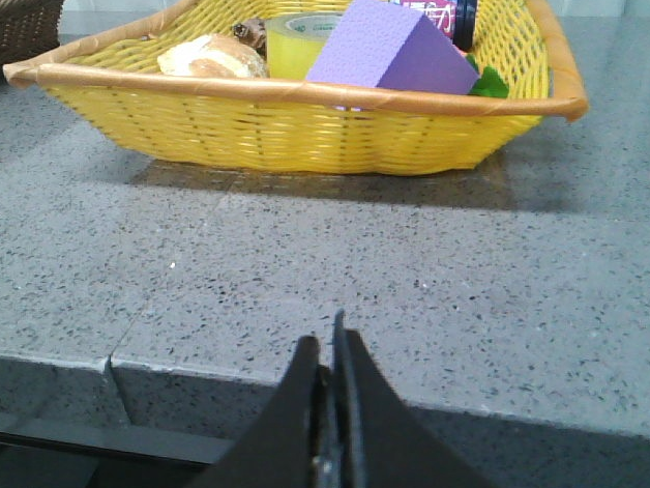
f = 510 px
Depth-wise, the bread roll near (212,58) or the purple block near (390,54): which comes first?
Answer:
purple block
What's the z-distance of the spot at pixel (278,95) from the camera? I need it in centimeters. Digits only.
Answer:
24.2
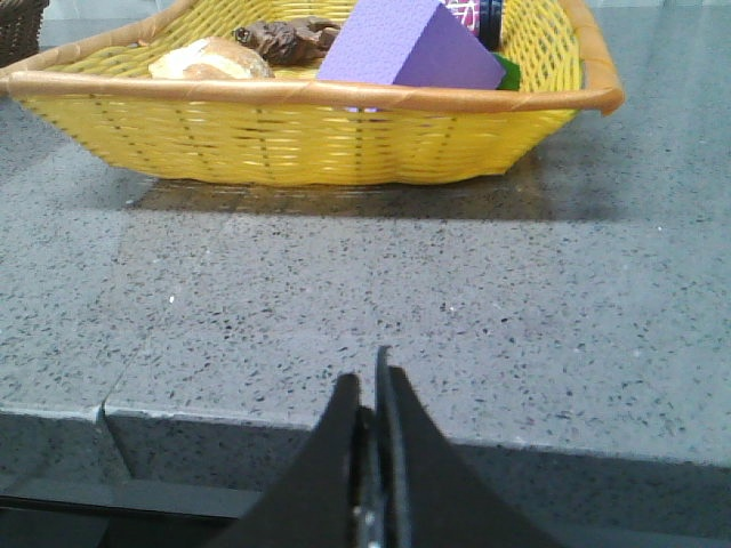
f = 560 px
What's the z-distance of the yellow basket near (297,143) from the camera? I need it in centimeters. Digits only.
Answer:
26.5
